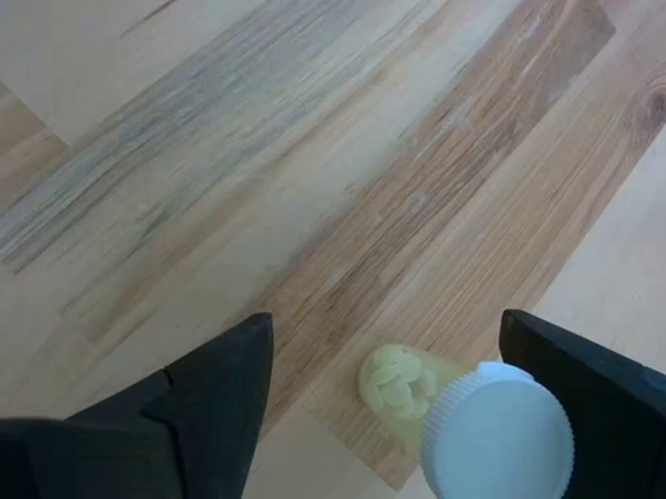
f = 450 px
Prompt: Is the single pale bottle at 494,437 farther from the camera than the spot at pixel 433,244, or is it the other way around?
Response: the spot at pixel 433,244

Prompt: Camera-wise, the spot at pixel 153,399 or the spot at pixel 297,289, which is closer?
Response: the spot at pixel 153,399

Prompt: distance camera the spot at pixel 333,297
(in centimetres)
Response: about 13.0 cm

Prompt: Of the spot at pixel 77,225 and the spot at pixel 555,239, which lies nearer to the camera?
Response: the spot at pixel 77,225

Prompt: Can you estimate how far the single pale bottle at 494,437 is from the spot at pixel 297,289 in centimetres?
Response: about 7.1 cm

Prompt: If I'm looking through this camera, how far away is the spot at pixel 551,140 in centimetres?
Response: about 16.2 cm

